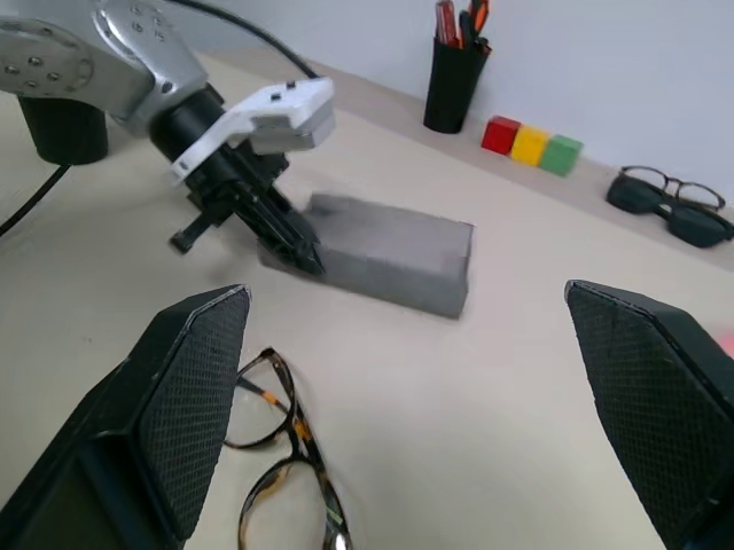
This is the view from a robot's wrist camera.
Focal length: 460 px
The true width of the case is 109 millimeters.
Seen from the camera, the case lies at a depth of 313 millimeters.
